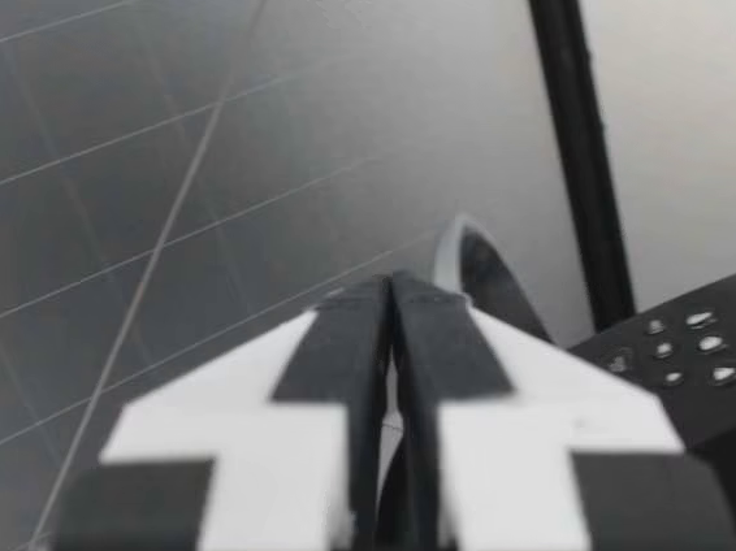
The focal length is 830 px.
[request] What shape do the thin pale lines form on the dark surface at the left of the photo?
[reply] A grid of rectangles
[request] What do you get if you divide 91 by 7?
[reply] Dividing 91 by 7 gives 13.
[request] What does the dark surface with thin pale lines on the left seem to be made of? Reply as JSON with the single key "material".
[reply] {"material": "tile"}
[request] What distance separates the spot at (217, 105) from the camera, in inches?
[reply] Approx. 14.0 inches.
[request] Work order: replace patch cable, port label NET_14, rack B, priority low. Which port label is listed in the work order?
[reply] NET_14
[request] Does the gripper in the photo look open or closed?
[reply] Closed, or nearly so
